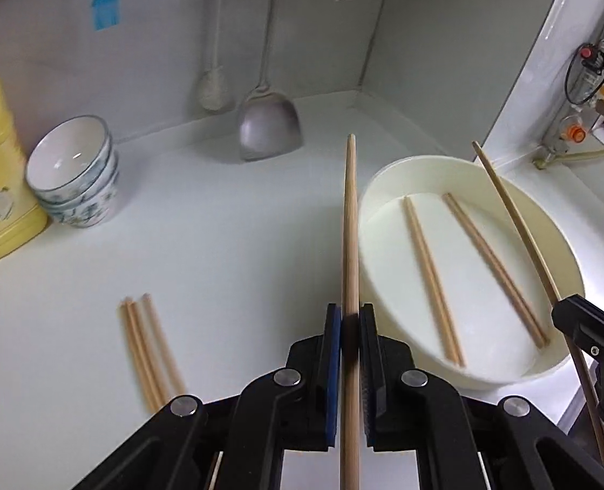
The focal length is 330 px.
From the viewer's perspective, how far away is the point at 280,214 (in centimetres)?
40.4

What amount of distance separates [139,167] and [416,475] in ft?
1.632

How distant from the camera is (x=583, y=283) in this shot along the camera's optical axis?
0.918 feet

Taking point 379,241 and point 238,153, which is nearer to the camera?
point 379,241

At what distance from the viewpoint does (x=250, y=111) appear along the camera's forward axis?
397 mm

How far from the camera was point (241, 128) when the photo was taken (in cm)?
40.6

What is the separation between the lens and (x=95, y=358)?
26.8cm

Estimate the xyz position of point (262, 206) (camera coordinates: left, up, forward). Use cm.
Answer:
(4.9, 4.7, 40.8)

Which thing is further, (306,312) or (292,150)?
(292,150)

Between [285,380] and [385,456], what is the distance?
0.240 m

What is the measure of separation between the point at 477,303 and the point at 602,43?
525 mm

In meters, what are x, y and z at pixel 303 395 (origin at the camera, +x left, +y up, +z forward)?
(0.001, -0.037, 0.076)

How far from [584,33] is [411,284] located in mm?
513

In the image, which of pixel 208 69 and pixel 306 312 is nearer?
pixel 306 312

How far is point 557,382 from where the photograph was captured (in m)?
0.286

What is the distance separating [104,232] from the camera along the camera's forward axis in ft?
1.169

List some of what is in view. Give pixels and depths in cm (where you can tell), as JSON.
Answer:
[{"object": "round white basin", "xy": [560, 248], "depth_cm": 32.9}, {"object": "counter", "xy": [150, 350], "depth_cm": 28.1}, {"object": "metal spatula", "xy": [269, 124], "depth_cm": 41.7}, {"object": "wooden chopstick", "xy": [351, 215]}]

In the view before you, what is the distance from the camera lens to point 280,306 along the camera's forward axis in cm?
32.9
